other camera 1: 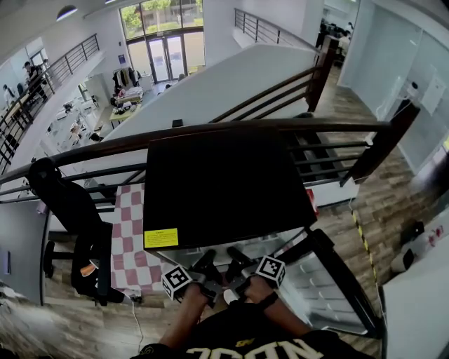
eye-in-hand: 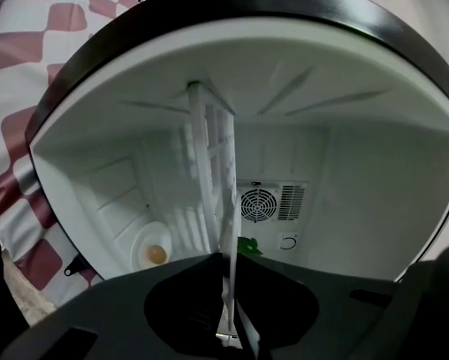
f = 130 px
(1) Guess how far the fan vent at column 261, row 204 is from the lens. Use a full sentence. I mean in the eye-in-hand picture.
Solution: The depth of the fan vent at column 261, row 204 is 26.1 cm.
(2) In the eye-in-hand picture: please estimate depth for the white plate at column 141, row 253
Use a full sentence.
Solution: The depth at the white plate at column 141, row 253 is 23.9 cm.
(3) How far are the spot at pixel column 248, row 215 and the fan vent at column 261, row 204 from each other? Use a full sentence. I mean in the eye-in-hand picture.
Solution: A straight line from the spot at pixel column 248, row 215 to the fan vent at column 261, row 204 would be 3.9 cm long.
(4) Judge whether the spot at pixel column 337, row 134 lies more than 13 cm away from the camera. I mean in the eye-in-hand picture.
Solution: yes
